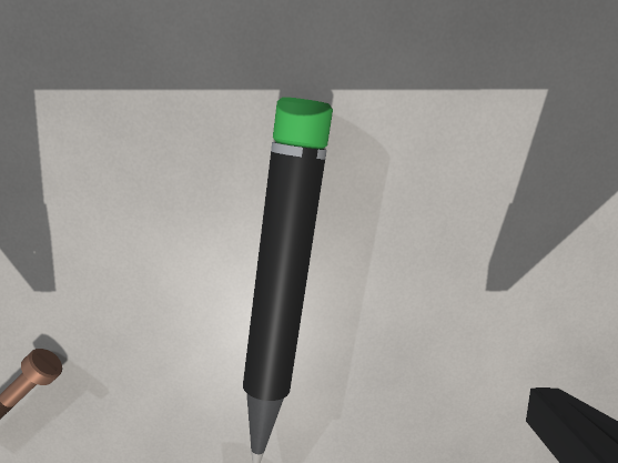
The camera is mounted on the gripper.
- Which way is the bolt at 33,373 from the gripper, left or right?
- Left
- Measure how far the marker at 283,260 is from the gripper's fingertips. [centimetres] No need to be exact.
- About 3 centimetres
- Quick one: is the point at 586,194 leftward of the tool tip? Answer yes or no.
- No
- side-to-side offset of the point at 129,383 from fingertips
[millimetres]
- Left 38 millimetres
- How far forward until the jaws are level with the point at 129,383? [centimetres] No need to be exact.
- About 3 centimetres
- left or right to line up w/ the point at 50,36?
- Left
